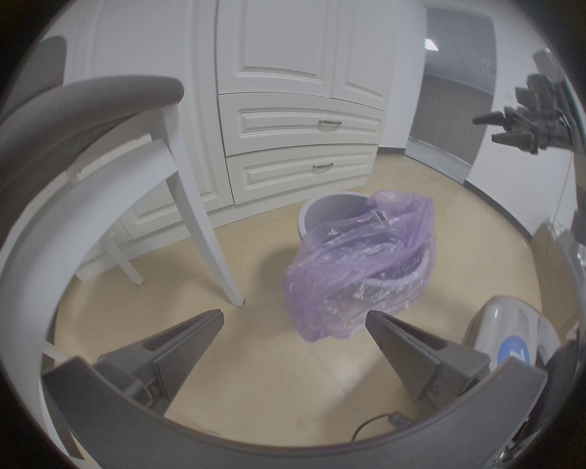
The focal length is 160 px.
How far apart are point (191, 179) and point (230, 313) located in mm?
336

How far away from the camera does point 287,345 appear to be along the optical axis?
31.0cm

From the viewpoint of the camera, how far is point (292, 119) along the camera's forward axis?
45.8 centimetres

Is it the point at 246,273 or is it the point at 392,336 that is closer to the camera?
the point at 392,336

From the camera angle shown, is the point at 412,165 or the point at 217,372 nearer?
the point at 217,372

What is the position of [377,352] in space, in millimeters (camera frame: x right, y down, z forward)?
(195, 271, 284)

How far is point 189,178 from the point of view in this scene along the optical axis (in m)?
0.16

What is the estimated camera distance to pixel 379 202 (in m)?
0.29

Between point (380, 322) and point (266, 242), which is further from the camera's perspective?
point (266, 242)

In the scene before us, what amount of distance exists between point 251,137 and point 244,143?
30 millimetres

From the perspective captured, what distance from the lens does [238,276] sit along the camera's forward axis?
1.462ft

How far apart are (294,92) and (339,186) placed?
516 millimetres

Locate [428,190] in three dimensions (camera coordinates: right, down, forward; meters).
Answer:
(1.084, -0.357, 0.996)

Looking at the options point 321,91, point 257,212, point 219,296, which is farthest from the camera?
point 257,212

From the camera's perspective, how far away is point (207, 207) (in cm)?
51.2

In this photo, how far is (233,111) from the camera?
0.36 m

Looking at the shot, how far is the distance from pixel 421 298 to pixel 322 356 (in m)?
0.35

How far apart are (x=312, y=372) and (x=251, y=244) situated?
41.7cm

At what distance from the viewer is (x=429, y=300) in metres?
0.37

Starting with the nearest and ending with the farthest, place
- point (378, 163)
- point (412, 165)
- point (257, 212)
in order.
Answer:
point (257, 212) < point (378, 163) < point (412, 165)

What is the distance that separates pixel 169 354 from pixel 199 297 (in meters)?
0.42

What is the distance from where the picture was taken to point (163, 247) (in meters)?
0.50

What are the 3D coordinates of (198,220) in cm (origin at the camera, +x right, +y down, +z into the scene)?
(-12.3, -1.9, 18.9)
